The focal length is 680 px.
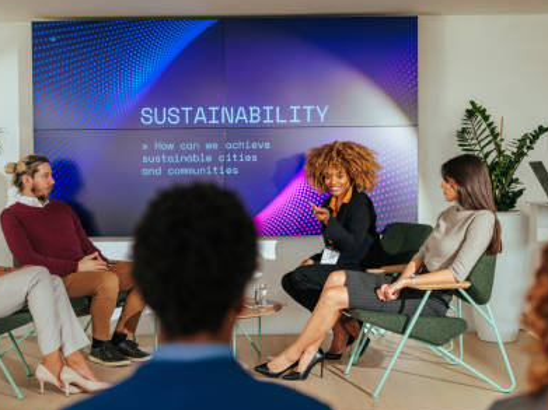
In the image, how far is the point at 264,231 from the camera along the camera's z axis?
18.1 feet

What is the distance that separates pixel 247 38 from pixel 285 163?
1.05 meters

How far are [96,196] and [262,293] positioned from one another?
1.92 m

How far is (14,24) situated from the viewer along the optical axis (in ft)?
18.1

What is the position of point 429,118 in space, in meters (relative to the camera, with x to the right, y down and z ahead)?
(1.29, -0.72, 5.74)

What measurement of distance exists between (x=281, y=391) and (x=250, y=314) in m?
2.93

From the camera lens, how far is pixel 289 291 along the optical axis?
4669 mm

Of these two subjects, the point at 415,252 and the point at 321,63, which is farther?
the point at 321,63

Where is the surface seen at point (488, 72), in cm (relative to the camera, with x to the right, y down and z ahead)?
(177, -110, 575)

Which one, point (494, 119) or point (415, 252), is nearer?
point (415, 252)

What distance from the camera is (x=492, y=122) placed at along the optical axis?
221 inches

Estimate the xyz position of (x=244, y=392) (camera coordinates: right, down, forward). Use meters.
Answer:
(-0.04, 0.27, 0.98)

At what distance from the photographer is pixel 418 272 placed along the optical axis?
439 centimetres

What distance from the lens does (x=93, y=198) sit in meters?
5.40

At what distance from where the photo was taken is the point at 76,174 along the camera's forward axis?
537cm

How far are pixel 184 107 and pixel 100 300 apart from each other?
190 centimetres

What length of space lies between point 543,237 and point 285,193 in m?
1.99

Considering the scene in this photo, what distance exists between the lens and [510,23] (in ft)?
18.9

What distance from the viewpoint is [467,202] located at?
3.95 m

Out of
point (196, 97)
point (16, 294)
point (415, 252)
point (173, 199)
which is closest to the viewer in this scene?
point (173, 199)

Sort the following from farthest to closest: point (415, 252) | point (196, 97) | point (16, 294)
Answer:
1. point (196, 97)
2. point (415, 252)
3. point (16, 294)

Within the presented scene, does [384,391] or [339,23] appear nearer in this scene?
[384,391]

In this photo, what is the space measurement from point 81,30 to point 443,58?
9.76 feet
